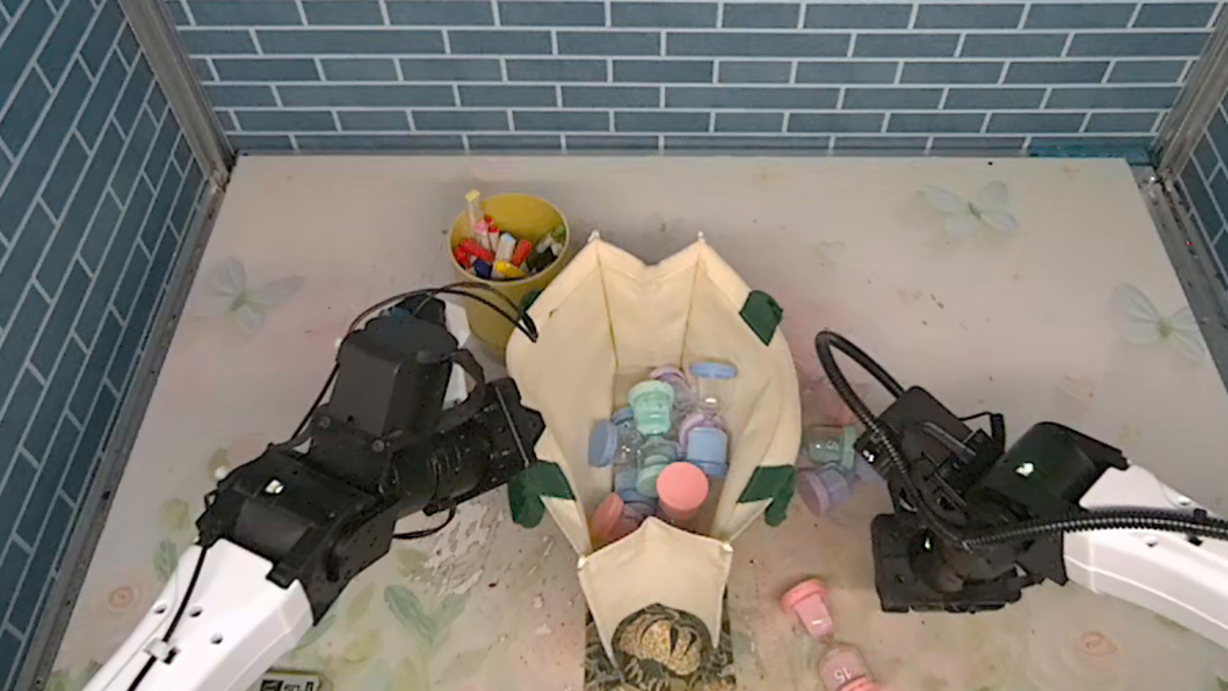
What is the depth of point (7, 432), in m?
0.865
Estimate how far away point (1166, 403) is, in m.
1.033
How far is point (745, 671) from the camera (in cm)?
84.8
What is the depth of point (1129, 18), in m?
1.121
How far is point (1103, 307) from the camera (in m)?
1.099
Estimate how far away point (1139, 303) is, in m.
1.106
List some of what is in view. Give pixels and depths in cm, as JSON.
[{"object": "green hourglass", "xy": [651, 399], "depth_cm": 92.8}]
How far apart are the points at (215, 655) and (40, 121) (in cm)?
65.1
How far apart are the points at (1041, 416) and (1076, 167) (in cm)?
38.7
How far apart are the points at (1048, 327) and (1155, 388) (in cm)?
12.0
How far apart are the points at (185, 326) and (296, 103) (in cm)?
30.3
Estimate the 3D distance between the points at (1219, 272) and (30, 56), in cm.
128.2
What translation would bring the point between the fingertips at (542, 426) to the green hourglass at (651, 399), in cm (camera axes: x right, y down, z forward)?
8.5, 0.2, 14.8
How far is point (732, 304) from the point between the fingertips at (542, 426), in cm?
19.6
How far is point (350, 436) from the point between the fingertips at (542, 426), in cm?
22.5
